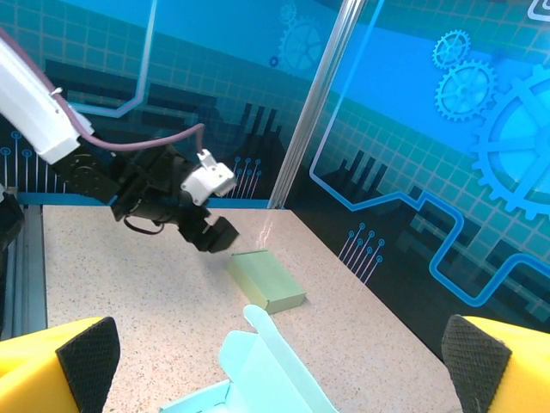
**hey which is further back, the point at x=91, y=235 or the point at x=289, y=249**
The point at x=289, y=249.

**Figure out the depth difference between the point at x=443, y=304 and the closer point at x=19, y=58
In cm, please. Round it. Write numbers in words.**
Thirty-five centimetres.

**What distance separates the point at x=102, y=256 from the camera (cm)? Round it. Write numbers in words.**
Sixty-five centimetres.

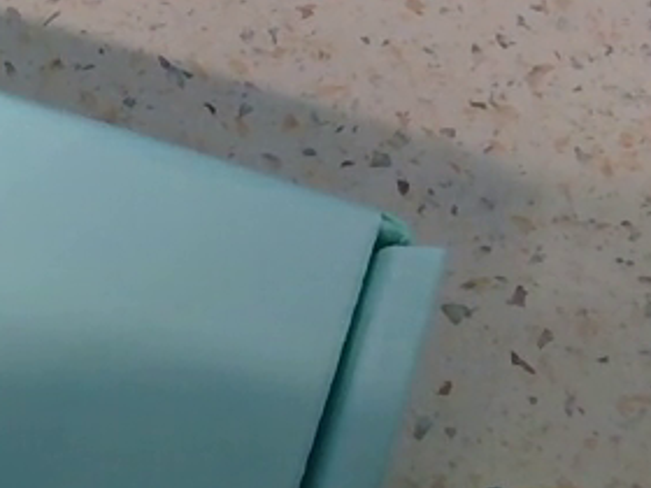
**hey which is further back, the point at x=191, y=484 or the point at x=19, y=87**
The point at x=19, y=87.

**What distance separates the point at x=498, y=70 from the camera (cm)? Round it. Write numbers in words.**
Fifteen centimetres.

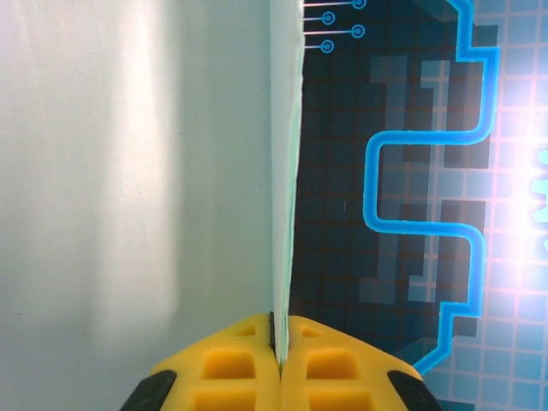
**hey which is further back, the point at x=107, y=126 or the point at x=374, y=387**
The point at x=107, y=126.

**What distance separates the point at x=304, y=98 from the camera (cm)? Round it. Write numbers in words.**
Forty-five centimetres.

